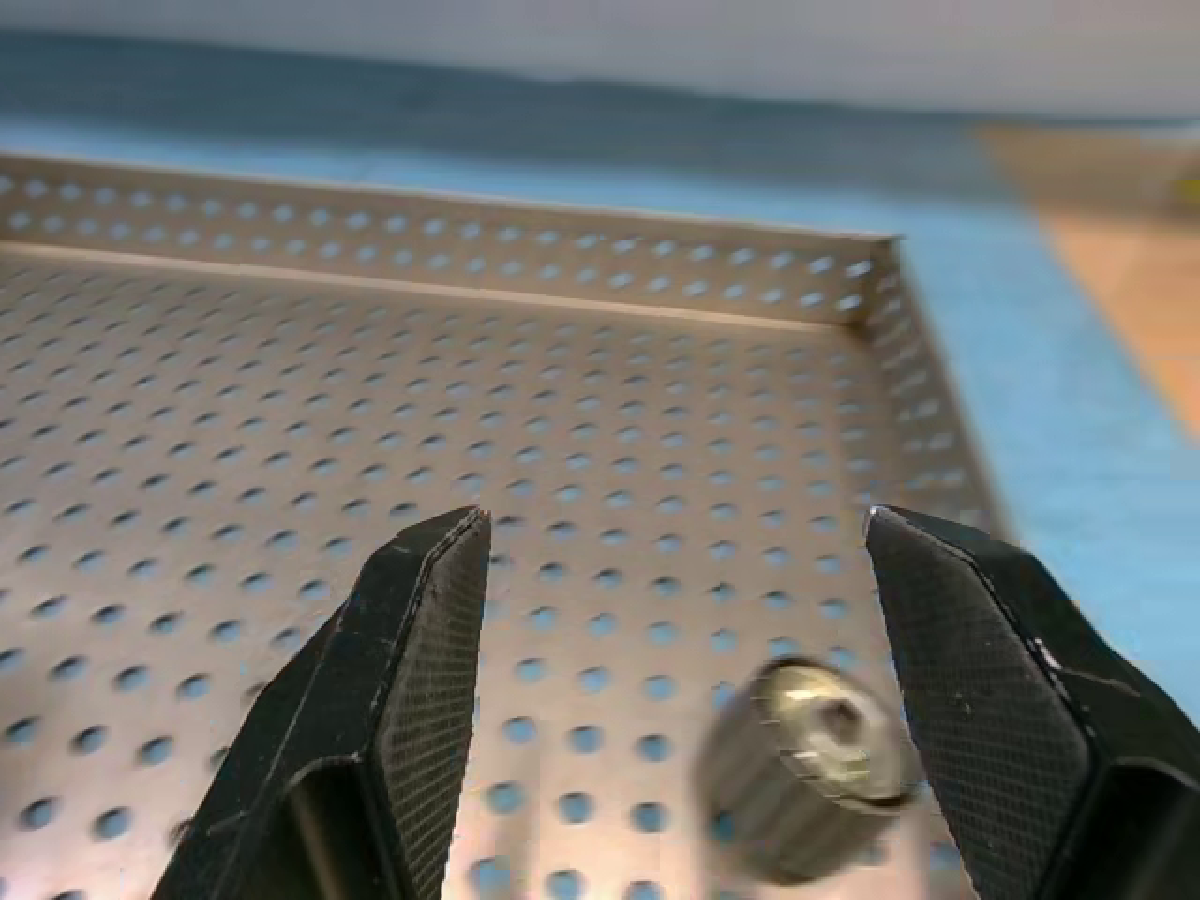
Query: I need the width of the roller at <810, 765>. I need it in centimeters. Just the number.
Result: 4
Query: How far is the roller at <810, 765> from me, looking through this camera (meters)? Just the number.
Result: 0.13
